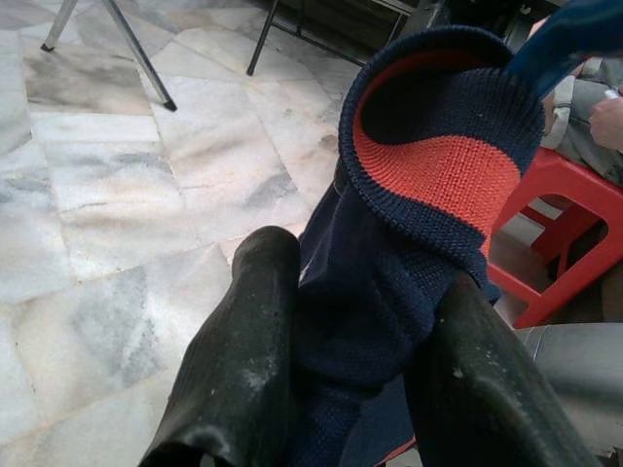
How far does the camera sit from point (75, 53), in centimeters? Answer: The camera is 118.2cm from point (75, 53).
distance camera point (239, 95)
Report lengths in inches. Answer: Close to 49.9in.
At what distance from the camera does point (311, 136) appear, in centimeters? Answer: Estimated at 124.8cm.
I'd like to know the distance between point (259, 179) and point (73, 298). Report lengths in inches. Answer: They're about 20.7in apart.
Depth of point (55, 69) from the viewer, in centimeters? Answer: It's about 111.9cm away.
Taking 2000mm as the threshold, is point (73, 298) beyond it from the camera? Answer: Nope
